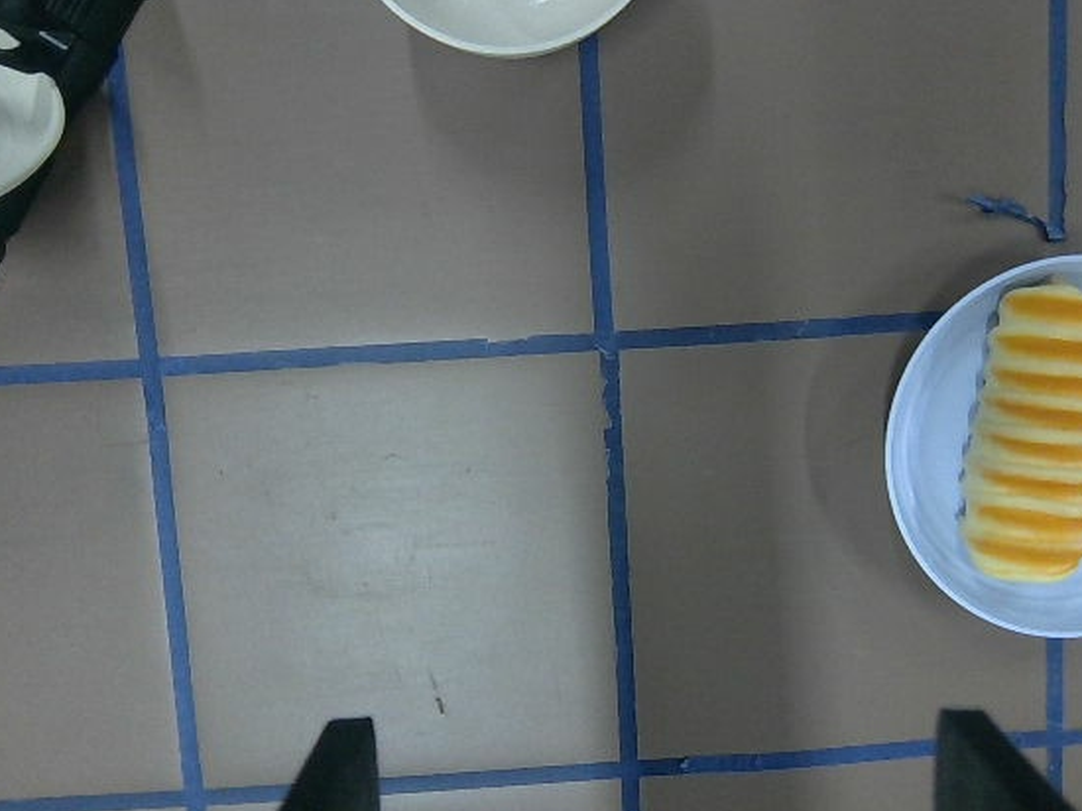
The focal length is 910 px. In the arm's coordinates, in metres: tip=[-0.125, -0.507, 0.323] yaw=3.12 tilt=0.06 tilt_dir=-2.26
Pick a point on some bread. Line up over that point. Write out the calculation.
Bread: pixel (1041, 430)
Spot straight below the gripper: (585, 472)
Offset right in the picture: about 0.224 m
Offset up in the picture: about 0.021 m
Picture right, in the arm's axes = (cos(yaw), sin(yaw)) = (cos(3.12), sin(3.12)) = (-1.000, 0.022)
Picture up, in the arm's axes = (-sin(yaw), cos(yaw)) = (-0.022, -1.000)
Move = offset right * picture right + offset up * picture up = 0.224 * (-1.000, 0.022) + 0.021 * (-0.022, -1.000) = (-0.224, -0.016) m
New position = tip + move = (-0.125, -0.507) + (-0.224, -0.016) = (-0.349, -0.523) m
Length of the move = sqrt((-0.224)^2 + (-0.016)^2) = 0.225 m
Lined up already (within 0.02 m)? 0.225 >= 0.02, so no
